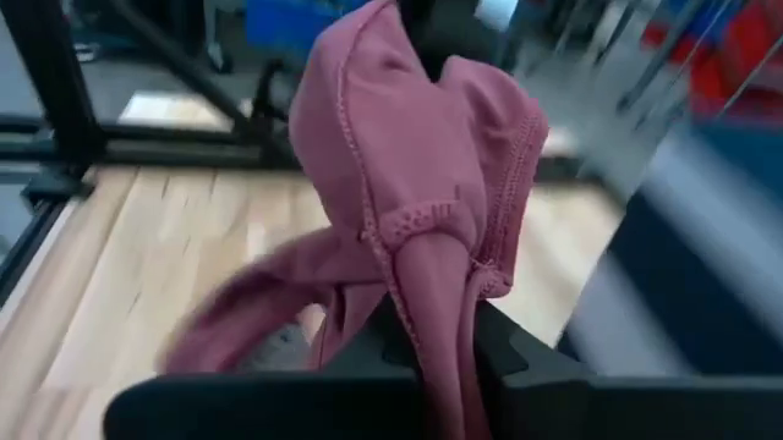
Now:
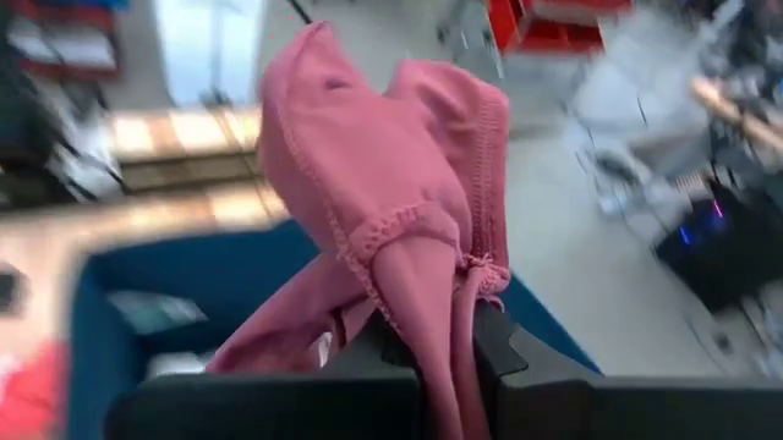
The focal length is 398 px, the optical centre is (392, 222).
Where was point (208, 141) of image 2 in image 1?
hidden
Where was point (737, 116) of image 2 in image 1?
out of view
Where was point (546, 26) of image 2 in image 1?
[763, 95]
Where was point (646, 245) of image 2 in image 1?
out of view
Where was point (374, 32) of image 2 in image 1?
[552, 98]
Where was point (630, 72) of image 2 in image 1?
out of view
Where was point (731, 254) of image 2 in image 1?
out of view
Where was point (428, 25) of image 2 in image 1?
[607, 94]
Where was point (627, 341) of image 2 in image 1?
out of view
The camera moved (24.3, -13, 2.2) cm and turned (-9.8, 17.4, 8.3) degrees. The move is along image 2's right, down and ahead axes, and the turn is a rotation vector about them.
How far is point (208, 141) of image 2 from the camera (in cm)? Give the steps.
Match in image 1: hidden, so can't triangulate
Estimated depth ~ 65.5 cm
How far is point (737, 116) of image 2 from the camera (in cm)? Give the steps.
Match in image 1: out of view, so can't triangulate
Estimated depth ~ 166.2 cm
